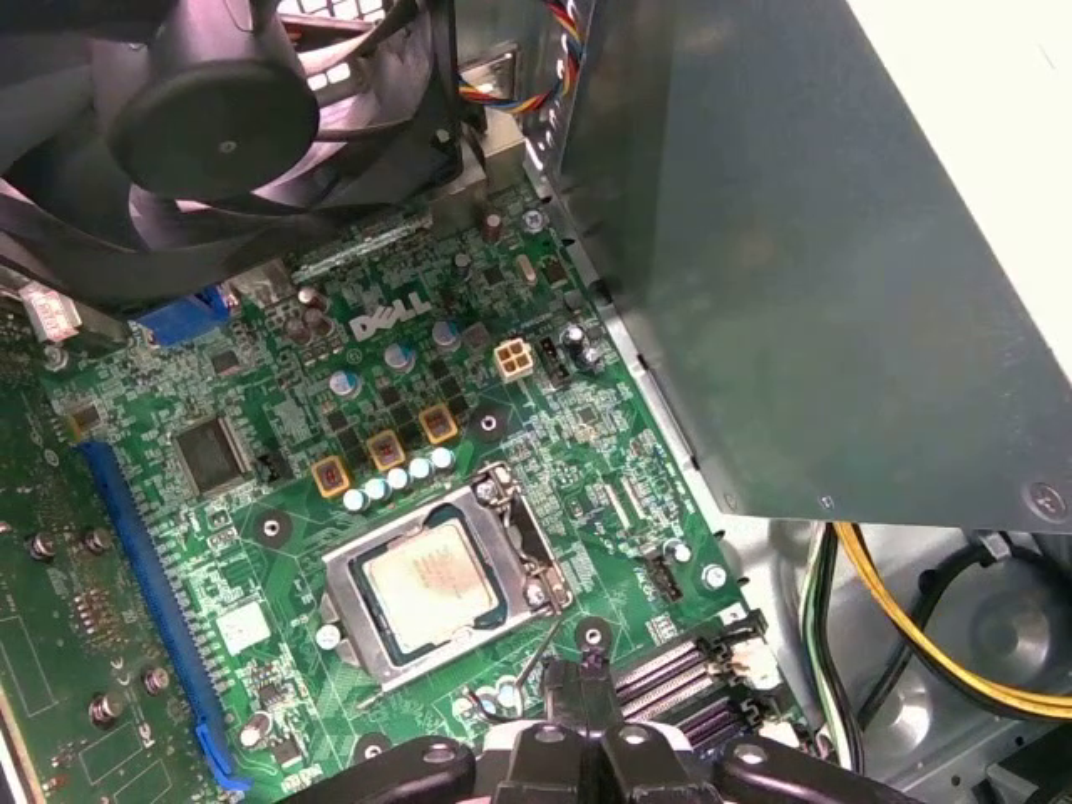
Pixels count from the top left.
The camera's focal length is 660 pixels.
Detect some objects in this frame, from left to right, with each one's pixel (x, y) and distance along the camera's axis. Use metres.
black cooling fan: [153, 153]; 0.117 m
green computer motherboard: [369, 499]; 0.208 m
silver CPU processor: [409, 597]; 0.201 m
multicolored wire bundle: [575, 49]; 0.163 m
multicolored wire bundle: [846, 736]; 0.205 m
yellow and black cable: [1009, 700]; 0.165 m

